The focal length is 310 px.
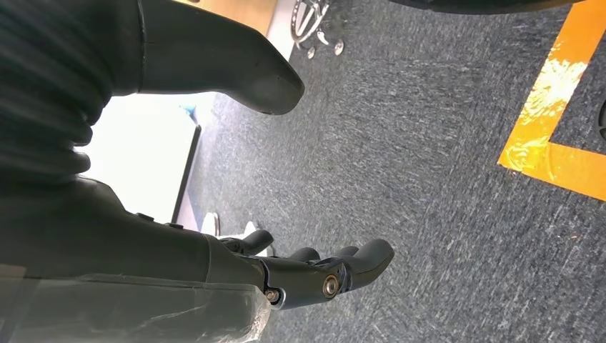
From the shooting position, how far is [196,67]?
0.089m

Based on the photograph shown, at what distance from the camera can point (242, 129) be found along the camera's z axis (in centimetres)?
192.6

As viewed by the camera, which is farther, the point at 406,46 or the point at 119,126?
the point at 119,126

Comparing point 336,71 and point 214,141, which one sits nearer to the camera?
point 336,71

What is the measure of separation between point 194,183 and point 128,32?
295.9cm

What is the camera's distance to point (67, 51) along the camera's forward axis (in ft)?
0.233

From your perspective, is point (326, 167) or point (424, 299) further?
point (326, 167)

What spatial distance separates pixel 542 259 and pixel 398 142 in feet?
1.347

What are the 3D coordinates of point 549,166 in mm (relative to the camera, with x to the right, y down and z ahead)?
(419, -14, 514)

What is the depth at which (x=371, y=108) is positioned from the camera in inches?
36.49

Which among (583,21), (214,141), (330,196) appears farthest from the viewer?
(214,141)

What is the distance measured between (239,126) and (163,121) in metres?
1.276

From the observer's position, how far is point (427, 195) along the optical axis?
0.710 meters

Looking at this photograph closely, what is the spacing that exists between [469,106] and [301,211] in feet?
2.261

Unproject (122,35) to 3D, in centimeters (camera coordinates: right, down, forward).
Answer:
(-4.5, -3.5, 7.7)

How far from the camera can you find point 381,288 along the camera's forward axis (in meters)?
0.781

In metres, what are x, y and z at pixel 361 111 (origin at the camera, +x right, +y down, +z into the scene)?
(0.188, -0.200, 0.959)

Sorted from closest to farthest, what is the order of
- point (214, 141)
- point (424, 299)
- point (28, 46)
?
point (28, 46) < point (424, 299) < point (214, 141)

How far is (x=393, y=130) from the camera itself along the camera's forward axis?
0.837 metres

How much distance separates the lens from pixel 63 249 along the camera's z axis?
0.068 m

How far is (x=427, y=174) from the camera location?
720mm

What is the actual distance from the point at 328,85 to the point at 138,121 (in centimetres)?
228.5

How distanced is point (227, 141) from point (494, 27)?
5.895 ft
